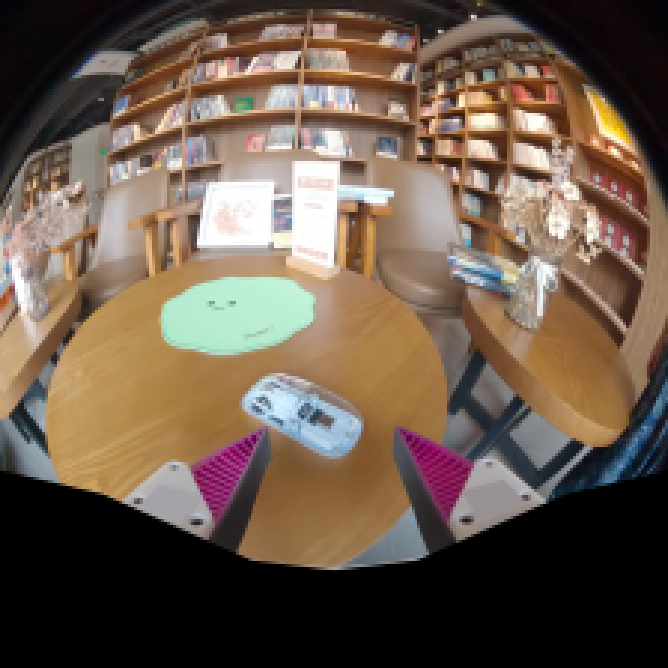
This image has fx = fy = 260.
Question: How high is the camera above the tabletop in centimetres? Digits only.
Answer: 20.7

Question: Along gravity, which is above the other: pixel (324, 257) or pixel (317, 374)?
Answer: pixel (324, 257)

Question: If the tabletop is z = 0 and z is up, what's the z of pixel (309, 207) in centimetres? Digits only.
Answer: 12.6

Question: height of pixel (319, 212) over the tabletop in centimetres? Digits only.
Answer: 11.9

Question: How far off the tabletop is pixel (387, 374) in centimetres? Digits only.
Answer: 0.0

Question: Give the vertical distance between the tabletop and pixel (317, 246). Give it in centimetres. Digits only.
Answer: 5.2

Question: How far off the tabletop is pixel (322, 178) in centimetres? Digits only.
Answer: 18.3

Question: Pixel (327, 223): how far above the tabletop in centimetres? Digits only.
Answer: 10.3

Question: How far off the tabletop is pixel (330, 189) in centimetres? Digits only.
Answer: 16.6

